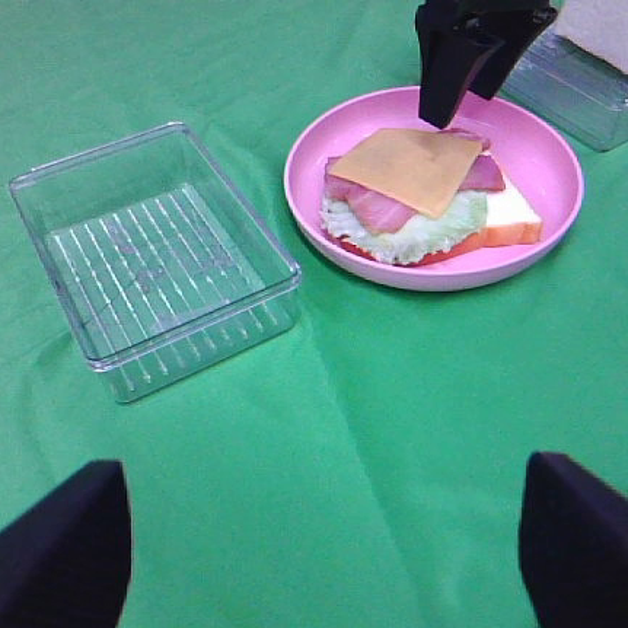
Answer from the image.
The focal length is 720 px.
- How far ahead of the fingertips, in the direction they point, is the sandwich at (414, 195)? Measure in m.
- 0.372 m.
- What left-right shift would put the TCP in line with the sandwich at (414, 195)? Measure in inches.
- 2.6 in to the right.
